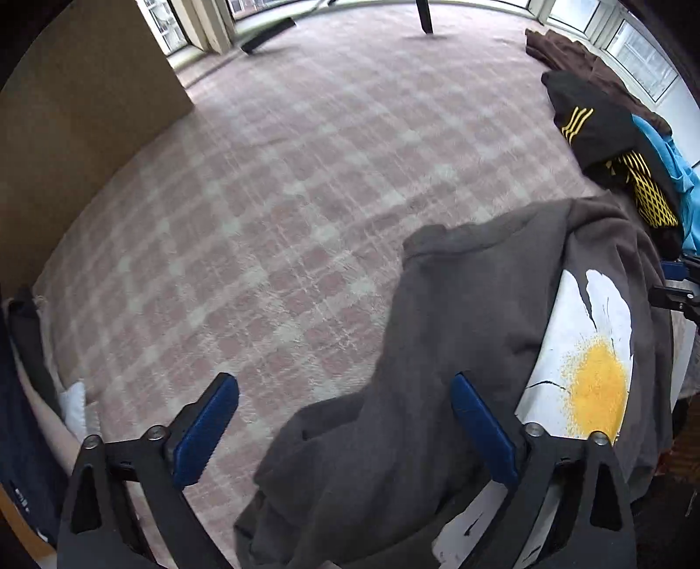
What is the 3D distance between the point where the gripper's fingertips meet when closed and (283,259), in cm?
6.3

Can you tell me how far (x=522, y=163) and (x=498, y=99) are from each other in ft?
0.26

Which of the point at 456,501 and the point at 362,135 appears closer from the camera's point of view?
the point at 456,501

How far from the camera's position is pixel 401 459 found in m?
0.11

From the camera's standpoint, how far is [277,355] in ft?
0.42

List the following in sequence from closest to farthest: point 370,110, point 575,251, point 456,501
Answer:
point 456,501
point 575,251
point 370,110

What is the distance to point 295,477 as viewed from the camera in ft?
0.37

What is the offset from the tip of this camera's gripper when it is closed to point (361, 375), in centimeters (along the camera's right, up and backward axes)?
(0.8, -0.4, 0.5)

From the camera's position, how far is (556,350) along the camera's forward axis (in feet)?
0.36

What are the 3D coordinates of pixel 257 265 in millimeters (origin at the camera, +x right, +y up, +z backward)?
(-47, 16, -137)

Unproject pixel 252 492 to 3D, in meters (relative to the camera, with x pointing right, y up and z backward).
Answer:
(-0.053, -0.111, -0.115)

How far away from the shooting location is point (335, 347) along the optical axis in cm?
12.9

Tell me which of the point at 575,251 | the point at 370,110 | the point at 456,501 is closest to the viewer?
the point at 456,501

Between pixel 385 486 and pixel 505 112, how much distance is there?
274 millimetres

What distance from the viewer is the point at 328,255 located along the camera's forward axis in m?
0.14

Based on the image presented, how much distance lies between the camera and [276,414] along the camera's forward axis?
0.12 meters

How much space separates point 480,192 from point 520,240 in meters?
0.04

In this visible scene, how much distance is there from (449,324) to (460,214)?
0.06m

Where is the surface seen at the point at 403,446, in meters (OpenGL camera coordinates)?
(0.027, -0.071, -0.110)

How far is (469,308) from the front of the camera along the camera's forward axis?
0.12 m

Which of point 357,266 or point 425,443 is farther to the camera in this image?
point 357,266

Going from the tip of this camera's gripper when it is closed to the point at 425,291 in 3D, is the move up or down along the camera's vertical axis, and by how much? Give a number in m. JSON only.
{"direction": "up", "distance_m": 0.037}

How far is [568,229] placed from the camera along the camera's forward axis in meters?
0.13

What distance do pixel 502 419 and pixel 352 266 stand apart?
0.320ft

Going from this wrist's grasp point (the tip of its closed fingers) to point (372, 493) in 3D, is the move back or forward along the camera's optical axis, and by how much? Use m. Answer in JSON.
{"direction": "back", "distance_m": 0.028}

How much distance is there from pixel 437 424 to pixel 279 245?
0.12 metres

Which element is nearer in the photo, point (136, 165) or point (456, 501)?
point (456, 501)
